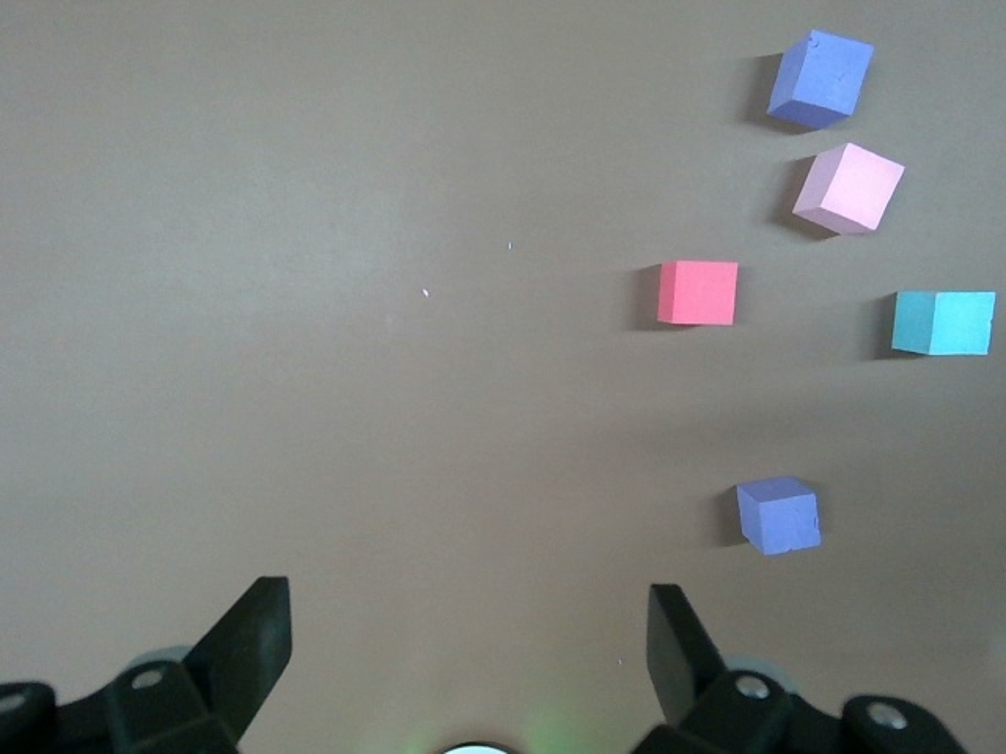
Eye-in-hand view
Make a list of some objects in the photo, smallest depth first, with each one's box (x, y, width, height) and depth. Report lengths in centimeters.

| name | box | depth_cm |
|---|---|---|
| blue cube | [769, 30, 105, 99] | 55.6 |
| light pink cube | [794, 143, 110, 91] | 56.9 |
| light pink cube | [657, 261, 82, 64] | 58.4 |
| blue cube | [891, 291, 106, 64] | 60.0 |
| blue cube | [737, 478, 85, 77] | 62.4 |

